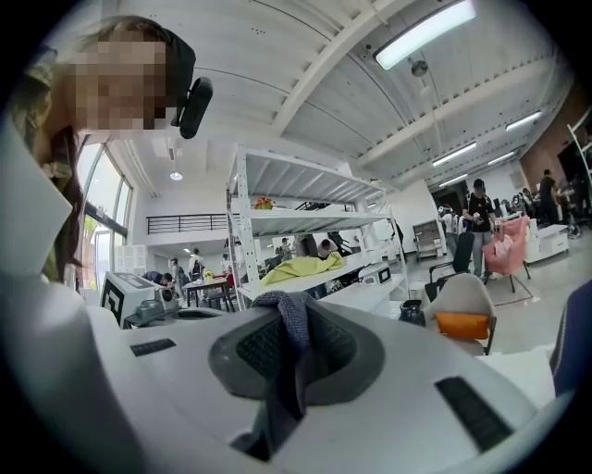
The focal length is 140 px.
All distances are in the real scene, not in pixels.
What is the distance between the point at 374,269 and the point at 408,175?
378.1cm

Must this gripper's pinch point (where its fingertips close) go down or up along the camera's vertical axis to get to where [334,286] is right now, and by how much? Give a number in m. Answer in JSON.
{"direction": "down", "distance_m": 0.930}

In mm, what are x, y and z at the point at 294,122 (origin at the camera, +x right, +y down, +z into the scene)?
(-87, -1554, 1671)

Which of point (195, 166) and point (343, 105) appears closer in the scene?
point (343, 105)

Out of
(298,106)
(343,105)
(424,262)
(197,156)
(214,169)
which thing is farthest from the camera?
(214,169)

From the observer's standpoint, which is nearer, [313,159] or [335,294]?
[335,294]

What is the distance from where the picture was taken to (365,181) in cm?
159.5

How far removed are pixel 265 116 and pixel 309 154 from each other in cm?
87.7

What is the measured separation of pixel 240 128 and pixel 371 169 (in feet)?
10.287

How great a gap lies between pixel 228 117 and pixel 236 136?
267mm

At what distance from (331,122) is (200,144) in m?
5.694

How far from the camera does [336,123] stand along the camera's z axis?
5.821ft

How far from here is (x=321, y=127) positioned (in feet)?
5.987

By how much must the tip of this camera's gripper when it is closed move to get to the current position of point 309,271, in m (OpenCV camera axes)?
(0.069, 0.226, 0.872)

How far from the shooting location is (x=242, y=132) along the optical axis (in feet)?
4.658

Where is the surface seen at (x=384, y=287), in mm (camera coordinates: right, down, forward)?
(954, 624, 1398)

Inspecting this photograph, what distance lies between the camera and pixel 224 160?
19.784 ft

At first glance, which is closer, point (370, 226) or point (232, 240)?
point (232, 240)

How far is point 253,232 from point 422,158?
177.89 inches

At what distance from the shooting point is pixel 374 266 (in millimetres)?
1608

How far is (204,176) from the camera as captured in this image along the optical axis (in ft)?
20.720

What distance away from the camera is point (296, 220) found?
3.331 feet

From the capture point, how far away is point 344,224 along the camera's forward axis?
166.3 centimetres

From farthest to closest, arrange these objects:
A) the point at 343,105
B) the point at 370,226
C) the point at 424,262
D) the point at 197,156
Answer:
the point at 197,156, the point at 424,262, the point at 370,226, the point at 343,105

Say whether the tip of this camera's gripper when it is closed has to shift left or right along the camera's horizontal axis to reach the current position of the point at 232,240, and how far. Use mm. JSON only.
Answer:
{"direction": "left", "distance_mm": 586}

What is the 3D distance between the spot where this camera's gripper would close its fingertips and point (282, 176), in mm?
1193

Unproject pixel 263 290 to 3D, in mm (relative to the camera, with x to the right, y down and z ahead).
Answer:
(-213, 325, 743)
